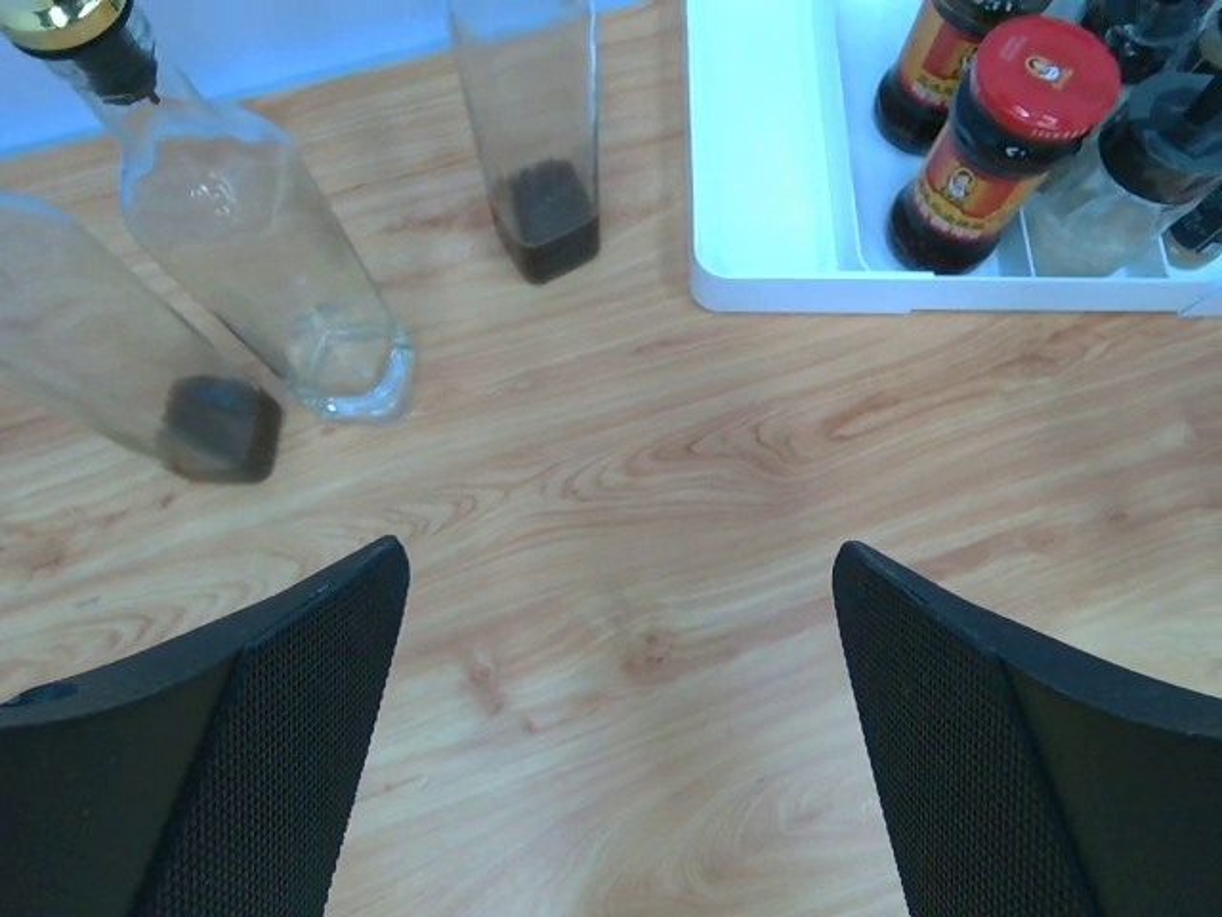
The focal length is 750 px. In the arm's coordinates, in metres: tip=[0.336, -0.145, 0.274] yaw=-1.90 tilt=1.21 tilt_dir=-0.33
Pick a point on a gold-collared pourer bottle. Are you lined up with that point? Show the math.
Gold-collared pourer bottle: pixel (226, 205)
Going straight down, the gripper lands at: (623, 672)
Gap right in the picture ≈ -0.136 m
Gap up in the picture ≈ 0.137 m
Picture right, in the arm's axes = (cos(yaw), sin(yaw)) = (cos(-1.90), sin(-1.90)) = (-0.323, -0.946)
Picture up, in the arm's axes = (-sin(yaw), cos(yaw)) = (0.946, -0.323)
Move = gap right · picture right + gap up · picture up = -0.136 · (-0.323, -0.946) + 0.137 · (0.946, -0.323) = (0.174, 0.084) m
New position = tip + move = (0.336, -0.145) + (0.174, 0.084) = (0.510, -0.061) m
Length of the move = √(0.174² + 0.084²) = 0.193 m
Lined up (within 0.02 m)? 0.193 ≥ 0.02, so no
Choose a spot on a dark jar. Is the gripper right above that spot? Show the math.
Dark jar: pixel (1041, 85)
Going straight down, the gripper lands at: (623, 672)
Gap right in the picture ≈ 0.191 m
Gap up in the picture ≈ 0.247 m
Picture right, in the arm's axes = (cos(yaw), sin(yaw)) = (cos(-1.90), sin(-1.90)) = (-0.323, -0.946)
Picture up, in the arm's axes = (-sin(yaw), cos(yaw)) = (0.946, -0.323)
Move = gap right · picture right + gap up · picture up = 0.191 · (-0.323, -0.946) + 0.247 · (0.946, -0.323) = (0.172, -0.260) m
New position = tip + move = (0.336, -0.145) + (0.172, -0.260) = (0.508, -0.405) m
Length of the move = √(0.172² + (-0.260)²) = 0.312 m
Lined up (within 0.02 m)? 0.312 ≥ 0.02, so no
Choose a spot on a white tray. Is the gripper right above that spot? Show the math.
White tray: pixel (795, 172)
Going straight down, the gripper lands at: (623, 672)
Gap right in the picture ≈ 0.111 m
Gap up in the picture ≈ 0.313 m
Picture right, in the arm's axes = (cos(yaw), sin(yaw)) = (cos(-1.90), sin(-1.90)) = (-0.323, -0.946)
Picture up, in the arm's axes = (-sin(yaw), cos(yaw)) = (0.946, -0.323)
Move = gap right · picture right + gap up · picture up = 0.111 · (-0.323, -0.946) + 0.313 · (0.946, -0.323) = (0.260, -0.206) m
New position = tip + move = (0.336, -0.145) + (0.260, -0.206) = (0.596, -0.351) m
Length of the move = √(0.260² + (-0.206)²) = 0.332 m
Lined up (within 0.02 m)? 0.332 ≥ 0.02, so no
